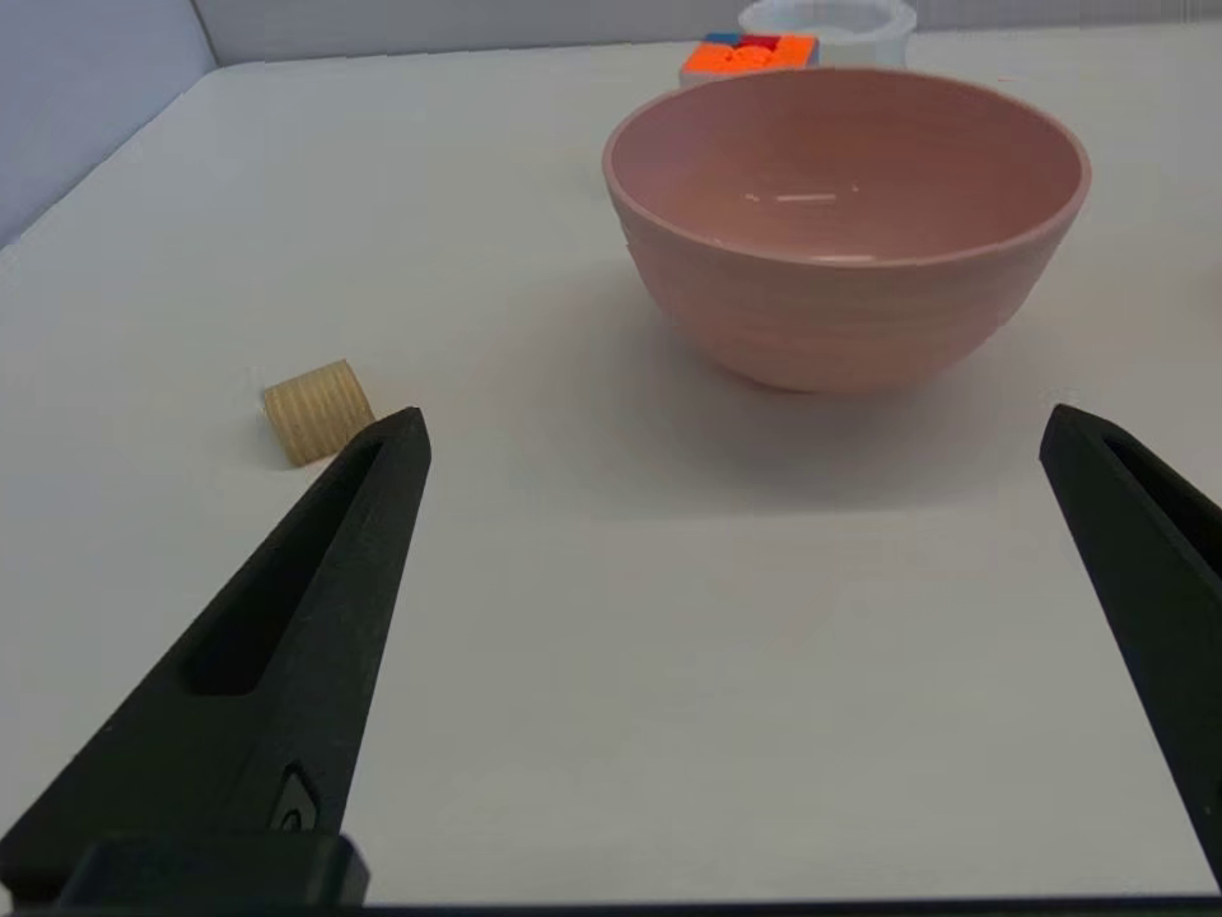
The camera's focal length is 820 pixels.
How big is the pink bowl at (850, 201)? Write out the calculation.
Real size ≈ 12.0 cm
Edges: (624, 230), (1066, 230)
Size in pixels = 1066 - 624 = 442 px
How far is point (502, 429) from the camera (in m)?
0.277
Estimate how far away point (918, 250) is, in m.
0.312
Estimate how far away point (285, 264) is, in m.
0.365
